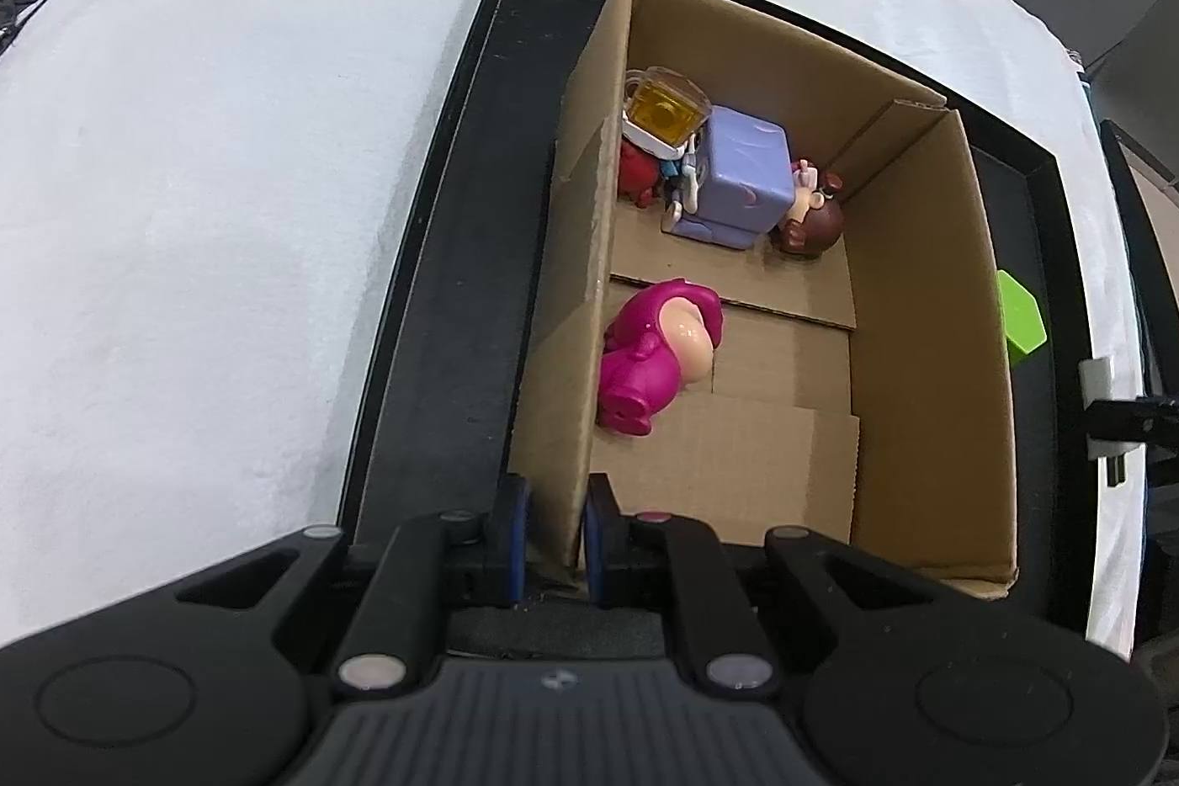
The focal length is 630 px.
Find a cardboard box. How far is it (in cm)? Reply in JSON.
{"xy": [855, 402], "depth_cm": 26.6}
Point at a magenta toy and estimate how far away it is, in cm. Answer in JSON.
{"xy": [663, 337], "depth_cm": 22.3}
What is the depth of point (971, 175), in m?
0.204
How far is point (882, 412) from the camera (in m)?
0.245
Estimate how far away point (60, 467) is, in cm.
19.7
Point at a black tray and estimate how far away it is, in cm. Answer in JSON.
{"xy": [438, 402], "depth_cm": 24.0}
